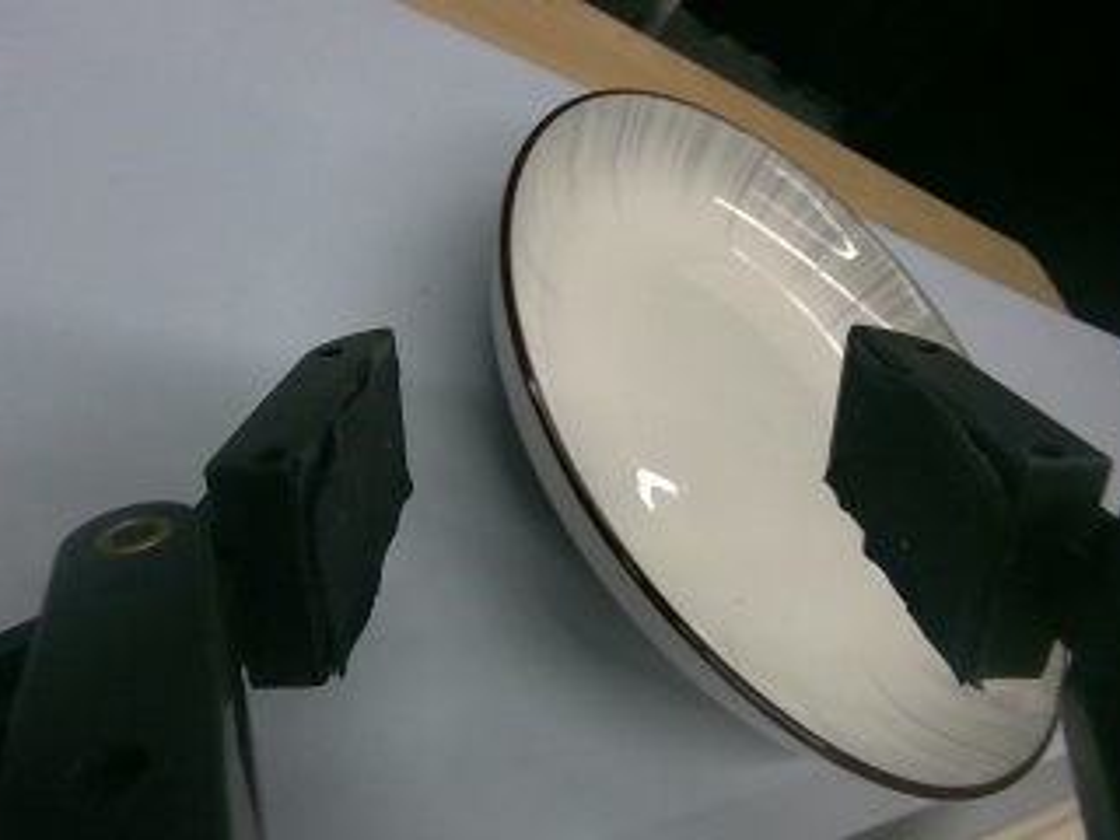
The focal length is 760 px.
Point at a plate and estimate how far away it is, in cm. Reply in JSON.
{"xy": [691, 278], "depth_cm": 23.7}
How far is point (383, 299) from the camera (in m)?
0.160
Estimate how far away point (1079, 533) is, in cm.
7.5
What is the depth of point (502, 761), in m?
0.127
